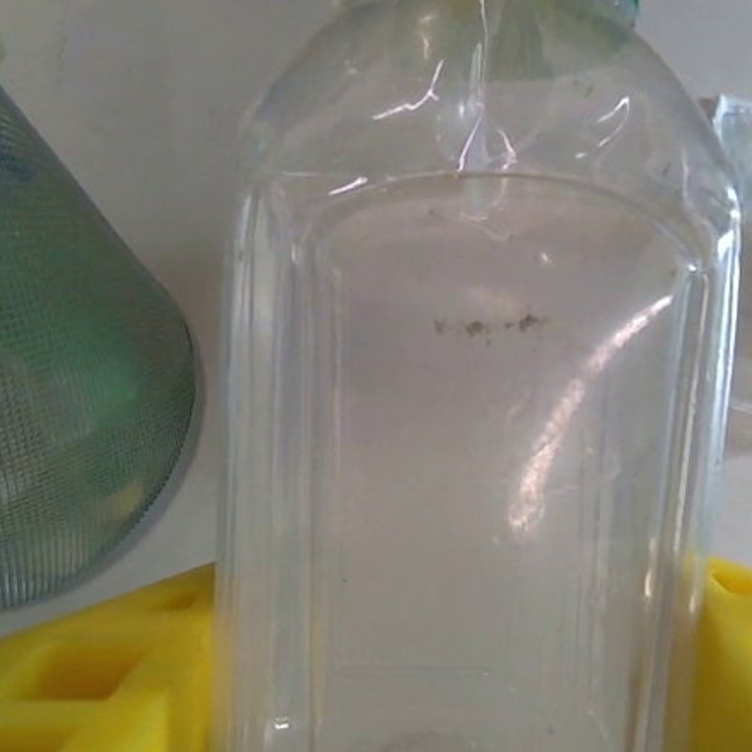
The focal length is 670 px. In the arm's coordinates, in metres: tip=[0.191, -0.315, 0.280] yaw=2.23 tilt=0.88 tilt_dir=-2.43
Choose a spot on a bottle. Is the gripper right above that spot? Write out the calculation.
Bottle: at (470, 416)
Where the gripper would land: (448, 596)
Offset right in the image ≈ 0.003 m
Offset up in the image ≈ 0.018 m
Image right, in the arm's axes = (cos(yaw), sin(yaw)) = (cos(2.23), sin(2.23)) = (-0.612, 0.790)
Image up, in the arm's axes = (-sin(yaw), cos(yaw)) = (-0.790, -0.612)
Move = offset right × image right + offset up × image up = 0.003 × (-0.612, 0.790) + 0.018 × (-0.790, -0.612) = (-0.016, -0.009) m
New position = tip + move = (0.191, -0.315) + (-0.016, -0.009) = (0.175, -0.324) m
Distance to move = √((-0.016)² + (-0.009)²) = 0.018 m
Lined up (within 0.02 m)? 0.018 < 0.02, so yes
